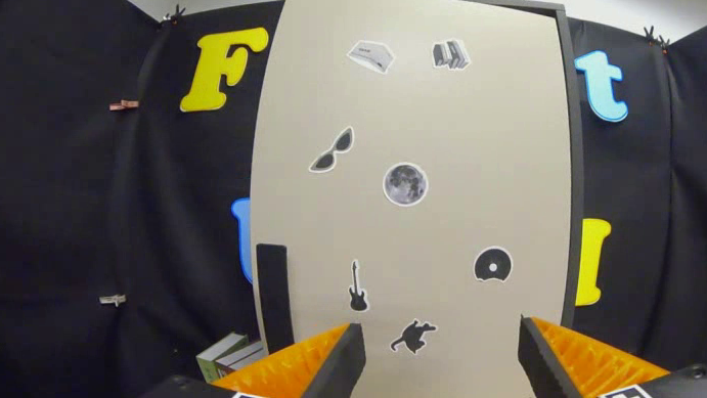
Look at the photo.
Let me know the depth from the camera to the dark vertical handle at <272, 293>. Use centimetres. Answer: 31.7 centimeters
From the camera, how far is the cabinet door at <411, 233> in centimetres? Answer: 30.5 centimeters
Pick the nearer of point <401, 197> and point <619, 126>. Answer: point <401, 197>
